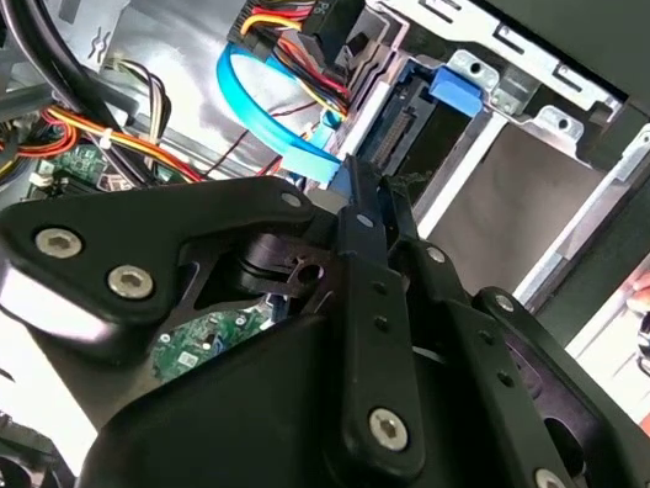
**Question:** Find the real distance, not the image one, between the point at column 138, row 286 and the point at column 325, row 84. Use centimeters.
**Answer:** 15.1 centimeters

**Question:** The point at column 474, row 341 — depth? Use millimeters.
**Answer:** 90 millimeters

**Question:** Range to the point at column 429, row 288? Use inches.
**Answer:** 4.3 inches

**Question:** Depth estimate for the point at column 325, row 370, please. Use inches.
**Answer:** 3.1 inches

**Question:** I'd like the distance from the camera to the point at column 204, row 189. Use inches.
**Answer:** 4.0 inches

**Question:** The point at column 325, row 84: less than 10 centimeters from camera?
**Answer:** no

